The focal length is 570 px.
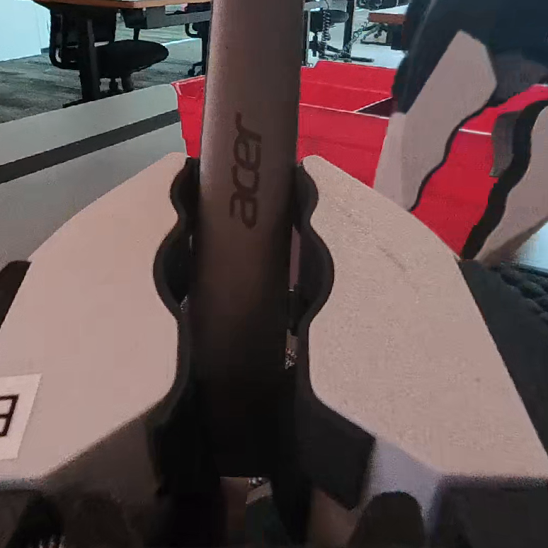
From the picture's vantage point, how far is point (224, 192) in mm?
118

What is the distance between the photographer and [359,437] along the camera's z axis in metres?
0.07

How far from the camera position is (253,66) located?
0.12 m

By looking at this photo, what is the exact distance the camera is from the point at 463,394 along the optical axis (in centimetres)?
7.5

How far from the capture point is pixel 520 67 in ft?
0.79

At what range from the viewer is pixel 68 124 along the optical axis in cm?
73.8

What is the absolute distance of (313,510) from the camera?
0.16m

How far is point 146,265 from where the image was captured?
92 mm

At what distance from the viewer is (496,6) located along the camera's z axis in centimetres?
22.3
